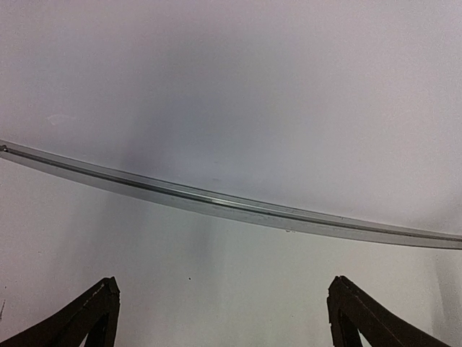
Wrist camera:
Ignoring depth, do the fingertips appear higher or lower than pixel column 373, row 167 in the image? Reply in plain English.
The fingertips are lower in the image.
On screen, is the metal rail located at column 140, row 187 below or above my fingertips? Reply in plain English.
The metal rail located at column 140, row 187 appears above the fingertips in the picture.
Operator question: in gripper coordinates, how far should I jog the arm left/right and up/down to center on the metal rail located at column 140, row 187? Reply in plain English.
Shift 4.5 inches left and 2.8 inches down.
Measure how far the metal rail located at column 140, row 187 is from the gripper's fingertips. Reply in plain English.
Approximately 9.9 inches.
